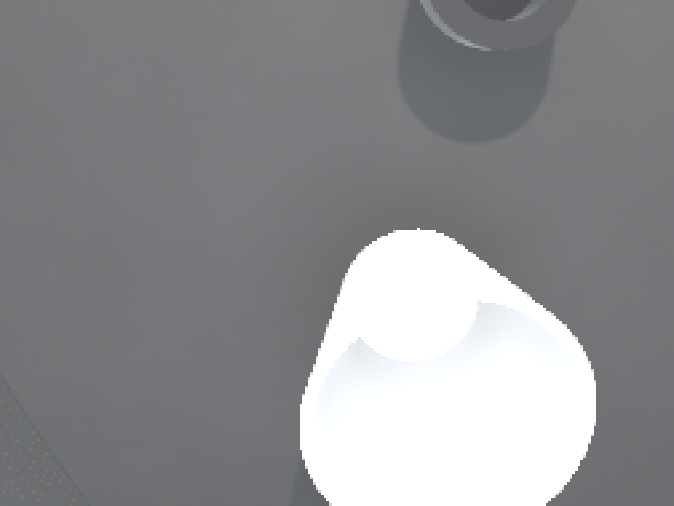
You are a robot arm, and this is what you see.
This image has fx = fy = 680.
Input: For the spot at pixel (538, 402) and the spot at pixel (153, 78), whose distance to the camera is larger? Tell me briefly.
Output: The spot at pixel (153, 78), it's more distant.
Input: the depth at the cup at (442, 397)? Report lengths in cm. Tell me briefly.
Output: Around 22.6 cm.
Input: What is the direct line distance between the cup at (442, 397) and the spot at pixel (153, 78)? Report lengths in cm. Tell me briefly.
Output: I get 14.6 cm.
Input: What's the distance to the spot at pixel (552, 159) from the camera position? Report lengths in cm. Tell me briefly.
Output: Estimated at 23.0 cm.
